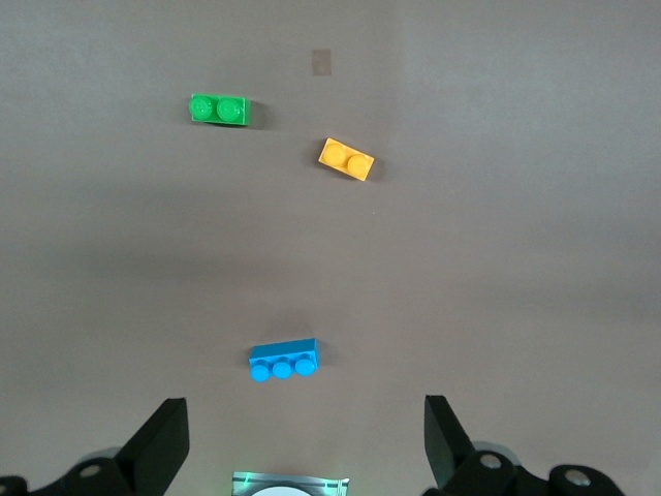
1. In a top-to-bottom list of what's in the photo, would the yellow block at (x=338, y=155) be placed after the blue brick at (x=279, y=359)?
no
2. Once the picture is rotated 180 degrees, which would have the smaller top-origin y pixel value, the blue brick at (x=279, y=359) or the yellow block at (x=338, y=155)?
the blue brick
